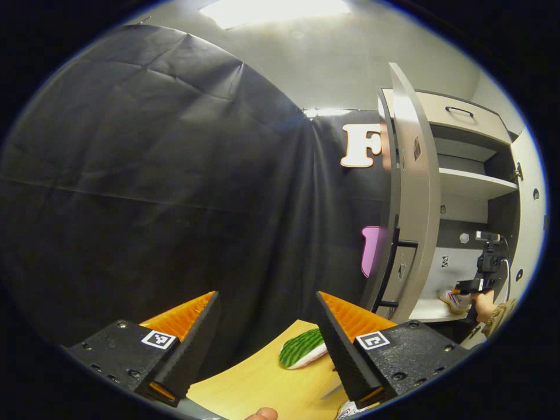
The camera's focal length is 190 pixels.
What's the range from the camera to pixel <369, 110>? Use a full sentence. The camera sees pixel <369, 110> at a depth of 0.896 m.
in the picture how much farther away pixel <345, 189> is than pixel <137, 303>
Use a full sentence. Taking pixel <137, 303> as the reference, pixel <345, 189> is farther away by 0.752 m.
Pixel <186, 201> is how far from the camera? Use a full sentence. Pixel <186, 201> is at a depth of 0.414 m.
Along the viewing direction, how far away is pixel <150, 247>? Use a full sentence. The distance between the lens and pixel <150, 247> is 0.330 m.
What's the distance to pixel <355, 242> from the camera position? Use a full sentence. The camera sees pixel <355, 242> at a depth of 0.988 m.
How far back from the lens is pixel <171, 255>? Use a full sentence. Measured from the camera, pixel <171, 255> is 0.380 m away.
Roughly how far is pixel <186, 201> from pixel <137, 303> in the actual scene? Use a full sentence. The direct distance between pixel <186, 201> and pixel <137, 303> works out to 0.314 m.
